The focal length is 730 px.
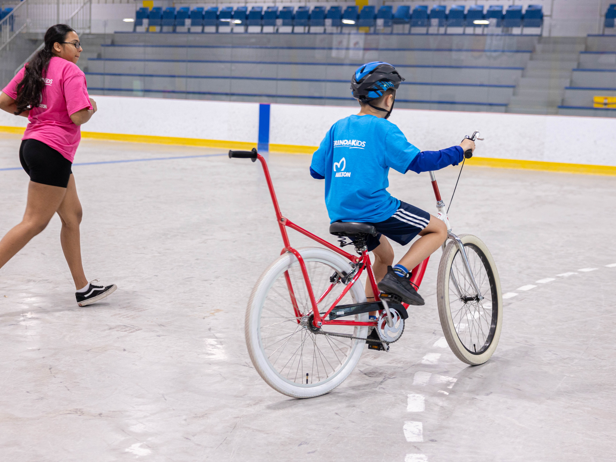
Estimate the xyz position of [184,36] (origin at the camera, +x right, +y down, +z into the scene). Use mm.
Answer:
(-2944, -4625, 17481)

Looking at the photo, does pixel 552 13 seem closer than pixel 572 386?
No

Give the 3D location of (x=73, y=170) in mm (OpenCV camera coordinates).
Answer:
(-3381, -872, 10665)

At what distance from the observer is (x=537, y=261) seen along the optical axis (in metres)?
5.68

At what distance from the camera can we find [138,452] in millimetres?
2458

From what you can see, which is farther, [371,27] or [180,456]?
[371,27]

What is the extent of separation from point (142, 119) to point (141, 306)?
1328cm

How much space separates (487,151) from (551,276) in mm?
9177

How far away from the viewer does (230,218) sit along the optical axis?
7.17m

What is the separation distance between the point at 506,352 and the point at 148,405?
179 centimetres

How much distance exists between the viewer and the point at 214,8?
805 inches

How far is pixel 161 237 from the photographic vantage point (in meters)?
6.17

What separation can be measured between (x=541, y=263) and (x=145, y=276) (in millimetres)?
2968

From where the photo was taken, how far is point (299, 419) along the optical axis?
2.78m

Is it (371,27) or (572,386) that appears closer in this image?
(572,386)

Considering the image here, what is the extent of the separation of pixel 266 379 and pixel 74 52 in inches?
89.0

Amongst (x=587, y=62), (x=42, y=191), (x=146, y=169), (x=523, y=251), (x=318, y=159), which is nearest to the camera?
(x=318, y=159)

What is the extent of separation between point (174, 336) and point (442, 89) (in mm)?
12145

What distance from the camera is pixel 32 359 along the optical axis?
10.9 ft

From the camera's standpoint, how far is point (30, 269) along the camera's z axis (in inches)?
198

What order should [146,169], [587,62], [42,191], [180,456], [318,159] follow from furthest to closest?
[587,62] > [146,169] > [42,191] > [318,159] > [180,456]

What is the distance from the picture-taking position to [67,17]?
20.9 meters

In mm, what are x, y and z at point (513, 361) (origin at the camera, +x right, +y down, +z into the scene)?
(986, 627, 3505)
